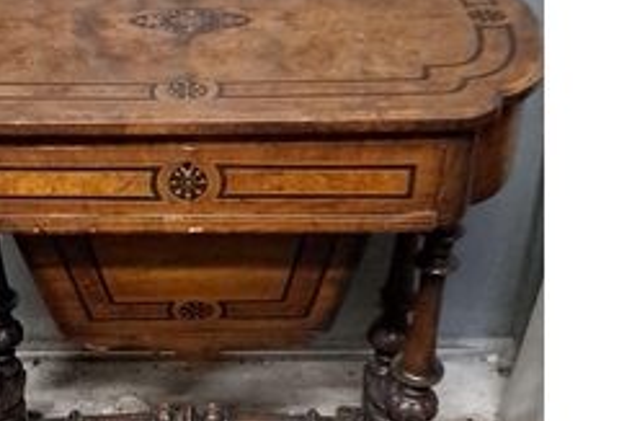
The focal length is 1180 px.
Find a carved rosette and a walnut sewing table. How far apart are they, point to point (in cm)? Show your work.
Carved rosette: at (189, 21), depth ≈ 106.1 cm
Walnut sewing table: at (192, 182), depth ≈ 98.1 cm
Difference across the image ≈ 15.3 cm
Depth difference = 106.1 − 98.1 = 8.0 cm
Total distance = √(difference across the image² + depth difference²) = √(15.3² + 8.0²) = 17.3 cm
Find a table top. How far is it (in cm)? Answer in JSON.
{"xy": [192, 45], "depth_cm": 102.9}
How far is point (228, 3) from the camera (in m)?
1.088
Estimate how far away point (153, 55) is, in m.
1.017
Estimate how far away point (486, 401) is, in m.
1.581
